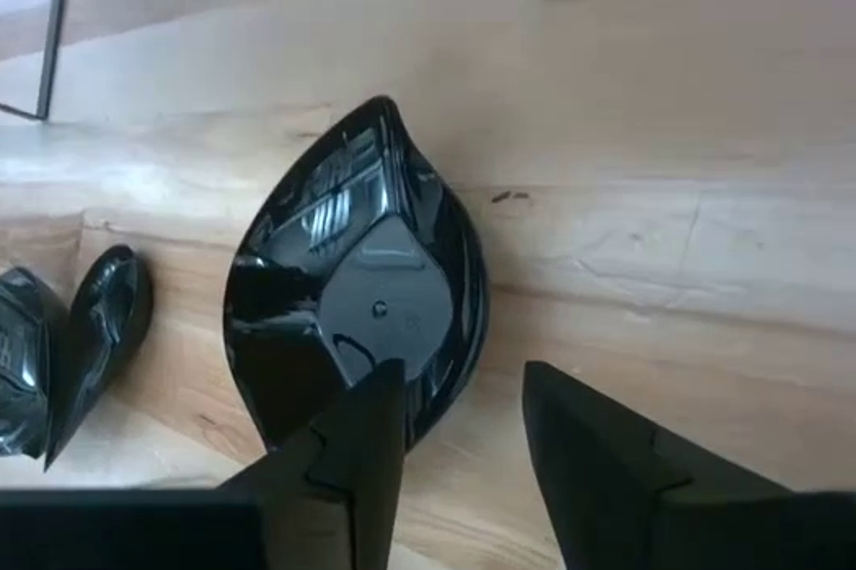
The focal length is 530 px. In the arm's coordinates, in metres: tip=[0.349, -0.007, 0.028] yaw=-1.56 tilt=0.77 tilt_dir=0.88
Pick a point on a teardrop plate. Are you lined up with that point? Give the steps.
Teardrop plate: at (357, 279)
Where the gripper would land if lowered vertically: (532, 373)
Offset right in the image: about -0.034 m
Offset up in the image: about 0.023 m
Image right, in the arm's axes = (cos(yaw), sin(yaw)) = (cos(-1.56), sin(-1.56)) = (0.011, -1.000)
Image up, in the arm's axes = (-sin(yaw), cos(yaw)) = (1.000, 0.011)
Move = offset right * image right + offset up * image up = -0.034 * (0.011, -1.000) + 0.023 * (1.000, 0.011) = (0.023, 0.034) m
Target = tip + move = (0.349, -0.007) + (0.023, 0.034) = (0.372, 0.027) m
Length of the move = sqrt(0.023^2 + 0.034^2) = 0.041 m
Lined up (within 0.02 m)? 0.041 >= 0.02, so no
